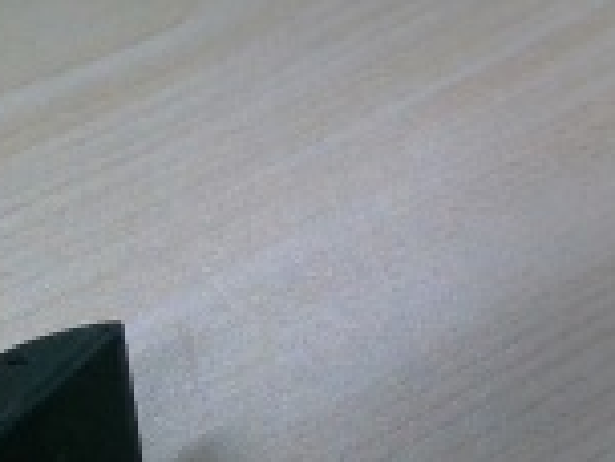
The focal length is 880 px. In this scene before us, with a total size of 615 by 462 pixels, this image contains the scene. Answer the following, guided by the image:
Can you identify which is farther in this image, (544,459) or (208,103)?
(208,103)

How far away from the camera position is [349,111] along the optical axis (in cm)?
16.3

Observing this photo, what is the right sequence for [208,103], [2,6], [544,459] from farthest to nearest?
[2,6]
[208,103]
[544,459]

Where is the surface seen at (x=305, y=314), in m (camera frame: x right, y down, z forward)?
(0.000, 0.013, 0.141)

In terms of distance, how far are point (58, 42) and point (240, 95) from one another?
0.04 metres

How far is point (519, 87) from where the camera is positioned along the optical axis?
16.1 cm

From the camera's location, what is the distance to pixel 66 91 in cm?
17.4

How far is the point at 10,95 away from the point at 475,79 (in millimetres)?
85

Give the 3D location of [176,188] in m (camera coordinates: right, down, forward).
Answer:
(-0.021, -0.007, 0.158)

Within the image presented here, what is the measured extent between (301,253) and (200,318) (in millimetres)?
19

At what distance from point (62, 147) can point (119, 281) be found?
0.103 feet

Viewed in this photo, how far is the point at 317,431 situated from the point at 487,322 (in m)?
0.03

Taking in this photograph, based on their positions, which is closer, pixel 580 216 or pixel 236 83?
pixel 580 216

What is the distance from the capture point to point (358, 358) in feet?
0.44

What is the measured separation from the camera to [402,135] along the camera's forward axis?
15.8 centimetres

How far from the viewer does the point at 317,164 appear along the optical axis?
157 millimetres

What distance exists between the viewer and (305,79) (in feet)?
0.55

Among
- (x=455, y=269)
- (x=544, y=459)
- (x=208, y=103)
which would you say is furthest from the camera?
(x=208, y=103)

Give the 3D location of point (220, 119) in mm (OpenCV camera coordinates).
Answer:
(-15, -20, 166)

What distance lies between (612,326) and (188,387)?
66 millimetres

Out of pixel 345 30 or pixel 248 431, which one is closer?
pixel 248 431

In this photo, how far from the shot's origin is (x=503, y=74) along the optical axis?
163 millimetres

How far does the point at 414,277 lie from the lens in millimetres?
141
